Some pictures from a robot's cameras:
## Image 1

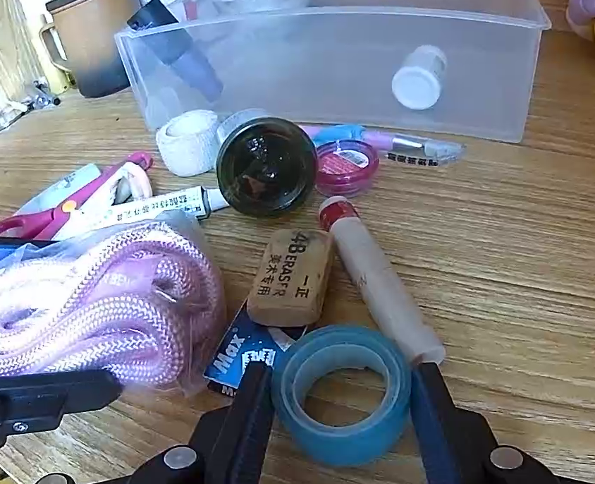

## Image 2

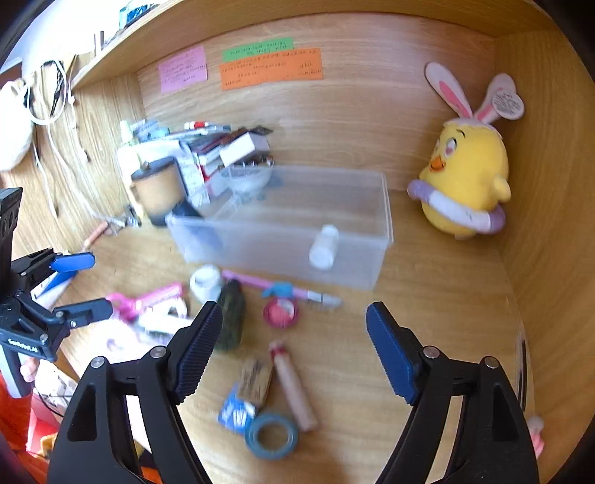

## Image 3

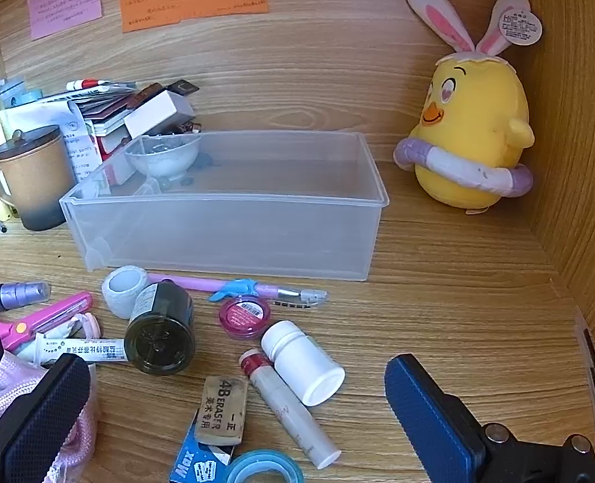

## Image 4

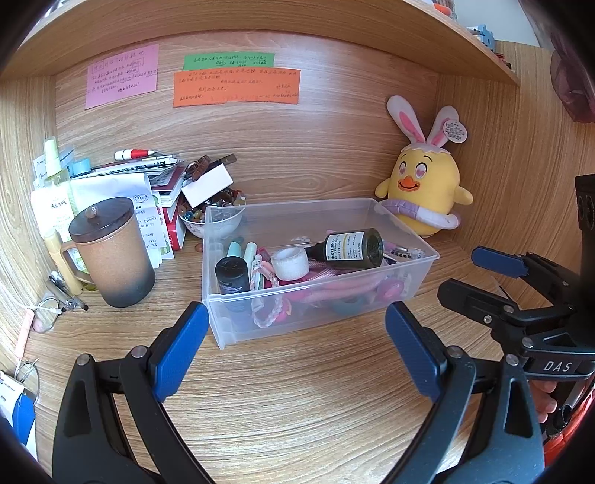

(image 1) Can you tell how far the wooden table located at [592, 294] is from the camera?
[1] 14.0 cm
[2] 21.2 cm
[1]
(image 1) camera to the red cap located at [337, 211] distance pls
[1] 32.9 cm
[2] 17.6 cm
[2]
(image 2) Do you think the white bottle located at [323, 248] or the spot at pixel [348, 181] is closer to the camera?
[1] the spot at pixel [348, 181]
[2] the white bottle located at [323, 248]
[2]
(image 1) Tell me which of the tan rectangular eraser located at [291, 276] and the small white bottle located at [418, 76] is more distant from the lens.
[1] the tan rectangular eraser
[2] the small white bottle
[2]
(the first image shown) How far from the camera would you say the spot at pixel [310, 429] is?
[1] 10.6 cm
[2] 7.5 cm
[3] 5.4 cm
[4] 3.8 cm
[1]
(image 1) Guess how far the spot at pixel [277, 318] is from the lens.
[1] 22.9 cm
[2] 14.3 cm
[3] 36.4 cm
[2]
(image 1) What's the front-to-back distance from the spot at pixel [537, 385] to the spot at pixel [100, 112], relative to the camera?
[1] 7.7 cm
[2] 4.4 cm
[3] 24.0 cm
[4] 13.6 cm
[3]
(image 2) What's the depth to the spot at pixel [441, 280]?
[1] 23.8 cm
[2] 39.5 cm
[1]
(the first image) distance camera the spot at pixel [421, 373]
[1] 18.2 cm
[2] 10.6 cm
[2]
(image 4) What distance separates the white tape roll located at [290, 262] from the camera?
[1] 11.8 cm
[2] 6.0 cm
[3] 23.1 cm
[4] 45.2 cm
[3]
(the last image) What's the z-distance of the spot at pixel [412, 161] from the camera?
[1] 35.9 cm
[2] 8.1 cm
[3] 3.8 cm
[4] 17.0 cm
[1]
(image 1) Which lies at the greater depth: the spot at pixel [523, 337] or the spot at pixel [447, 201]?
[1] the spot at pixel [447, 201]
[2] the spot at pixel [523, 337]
[1]
